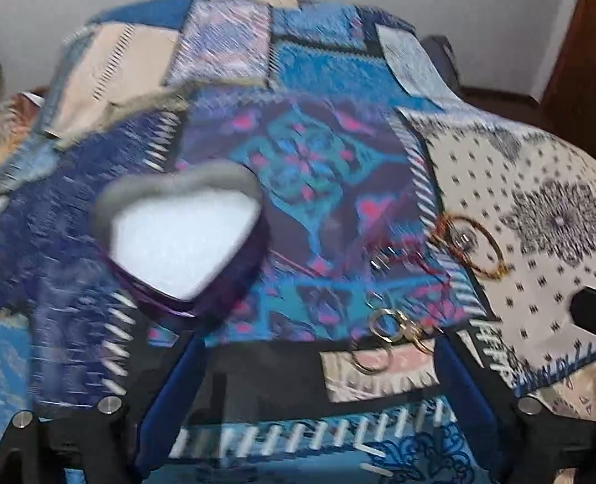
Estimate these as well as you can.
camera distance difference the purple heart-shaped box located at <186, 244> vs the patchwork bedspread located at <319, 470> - 0.05 metres
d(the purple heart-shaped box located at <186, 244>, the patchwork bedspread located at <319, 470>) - 0.13 metres
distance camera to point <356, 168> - 0.24 metres
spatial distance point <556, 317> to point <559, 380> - 0.04 metres
